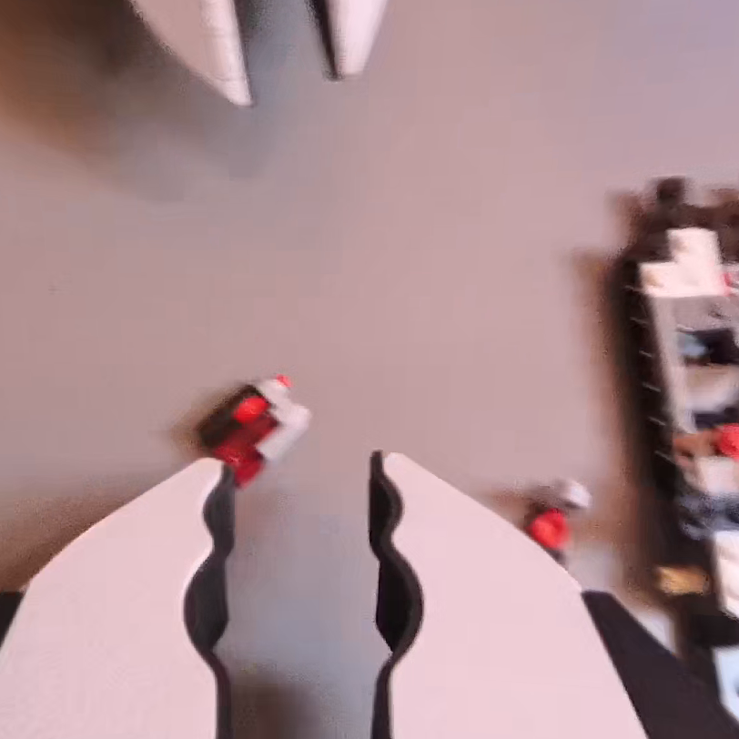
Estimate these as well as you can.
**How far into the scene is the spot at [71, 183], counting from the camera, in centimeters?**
~19.3 centimeters

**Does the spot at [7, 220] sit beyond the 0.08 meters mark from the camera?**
yes

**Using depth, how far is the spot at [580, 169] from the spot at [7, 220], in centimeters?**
~14.6 centimeters

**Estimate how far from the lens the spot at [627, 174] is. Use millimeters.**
~209 millimeters

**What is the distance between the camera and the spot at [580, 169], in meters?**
~0.209 meters

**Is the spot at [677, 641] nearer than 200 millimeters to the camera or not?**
yes

